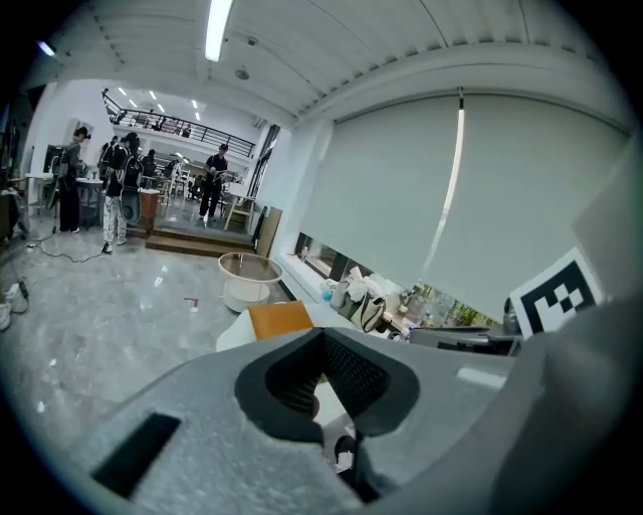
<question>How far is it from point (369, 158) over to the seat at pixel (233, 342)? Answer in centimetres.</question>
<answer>195.7 centimetres</answer>
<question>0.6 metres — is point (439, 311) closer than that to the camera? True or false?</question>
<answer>false</answer>
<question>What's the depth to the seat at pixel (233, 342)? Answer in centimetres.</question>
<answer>72.2 centimetres</answer>
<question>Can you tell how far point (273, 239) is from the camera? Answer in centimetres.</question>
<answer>244.3 centimetres</answer>
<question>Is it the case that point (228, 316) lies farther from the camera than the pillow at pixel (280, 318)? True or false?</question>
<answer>true</answer>
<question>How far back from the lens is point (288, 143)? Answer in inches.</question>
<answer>106.7 inches</answer>
